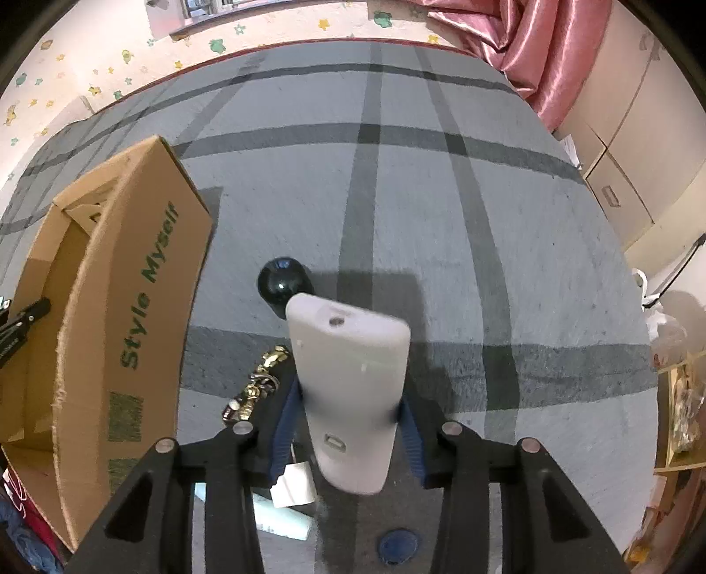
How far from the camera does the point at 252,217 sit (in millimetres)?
247

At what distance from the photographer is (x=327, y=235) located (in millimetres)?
234

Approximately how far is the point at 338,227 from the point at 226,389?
0.166 m

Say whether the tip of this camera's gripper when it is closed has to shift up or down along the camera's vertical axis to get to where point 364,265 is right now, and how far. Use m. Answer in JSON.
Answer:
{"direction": "up", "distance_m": 0.071}

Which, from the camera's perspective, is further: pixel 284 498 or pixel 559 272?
pixel 559 272

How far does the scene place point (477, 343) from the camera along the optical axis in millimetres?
189

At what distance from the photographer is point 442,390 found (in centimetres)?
17.7

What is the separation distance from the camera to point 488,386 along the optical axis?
17.5 cm

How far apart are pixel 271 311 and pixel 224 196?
0.158 m

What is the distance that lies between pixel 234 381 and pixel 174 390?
5.3 centimetres

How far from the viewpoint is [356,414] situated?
10.3 centimetres

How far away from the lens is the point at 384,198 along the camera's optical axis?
0.824 ft

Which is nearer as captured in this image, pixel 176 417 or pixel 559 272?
pixel 176 417

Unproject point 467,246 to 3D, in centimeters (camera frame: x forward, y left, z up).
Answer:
(22.5, -10.9, 5.5)

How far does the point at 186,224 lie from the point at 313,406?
186 millimetres

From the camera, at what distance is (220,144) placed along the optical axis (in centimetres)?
31.0

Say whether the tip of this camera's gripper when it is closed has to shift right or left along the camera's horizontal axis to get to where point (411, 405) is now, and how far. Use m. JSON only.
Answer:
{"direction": "right", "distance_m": 0.022}

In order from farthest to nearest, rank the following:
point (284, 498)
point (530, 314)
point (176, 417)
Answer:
point (530, 314) → point (176, 417) → point (284, 498)

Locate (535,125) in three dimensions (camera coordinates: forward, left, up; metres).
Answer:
(0.323, -0.343, 0.331)

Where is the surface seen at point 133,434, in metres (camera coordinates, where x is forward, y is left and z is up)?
(0.120, 0.138, -0.082)

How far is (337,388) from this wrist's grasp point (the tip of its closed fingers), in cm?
2.6

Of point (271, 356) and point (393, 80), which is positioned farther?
point (393, 80)

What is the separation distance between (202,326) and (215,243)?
0.278 ft

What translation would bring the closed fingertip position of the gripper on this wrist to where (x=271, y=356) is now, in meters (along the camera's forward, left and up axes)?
(0.063, 0.057, 0.000)

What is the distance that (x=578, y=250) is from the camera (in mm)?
217

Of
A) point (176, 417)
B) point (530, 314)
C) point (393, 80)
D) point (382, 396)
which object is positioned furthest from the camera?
point (393, 80)

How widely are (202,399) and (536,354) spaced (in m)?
0.268
